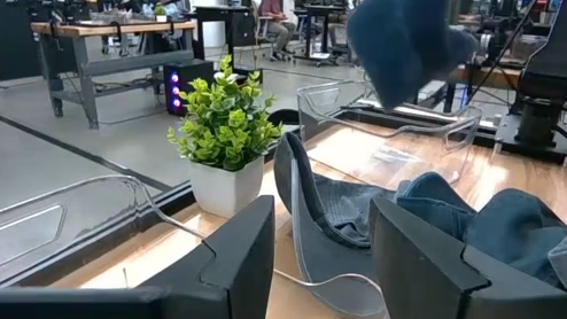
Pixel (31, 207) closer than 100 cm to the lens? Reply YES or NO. NO.
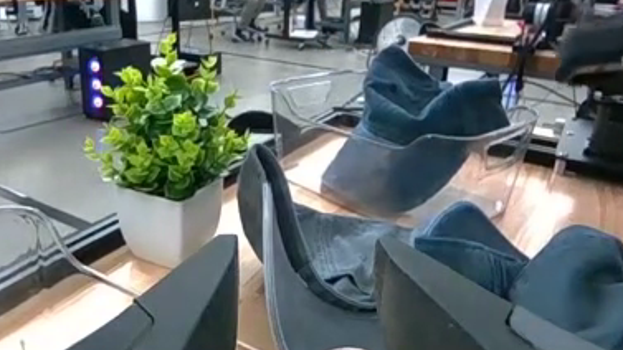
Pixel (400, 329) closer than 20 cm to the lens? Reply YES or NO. YES.
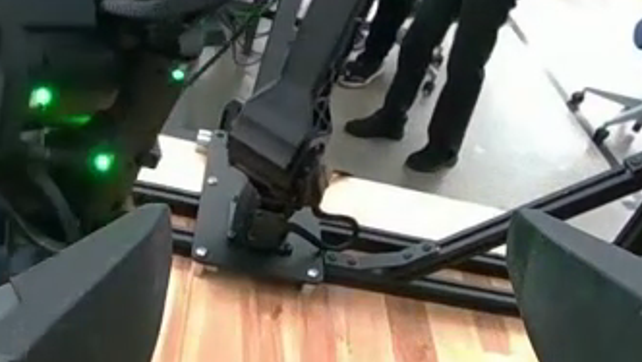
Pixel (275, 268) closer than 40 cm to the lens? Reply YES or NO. NO.
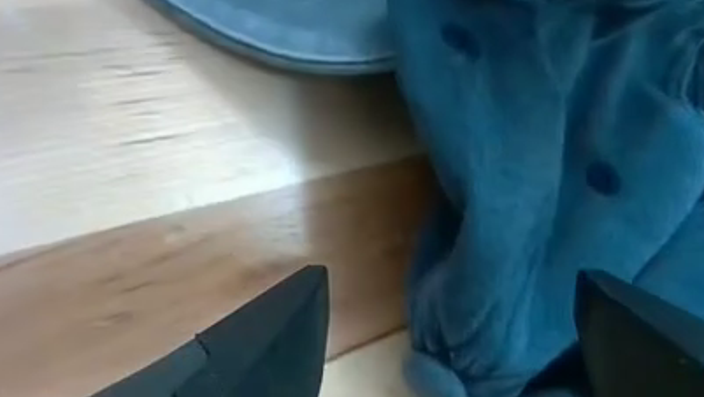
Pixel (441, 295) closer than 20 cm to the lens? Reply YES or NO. YES.
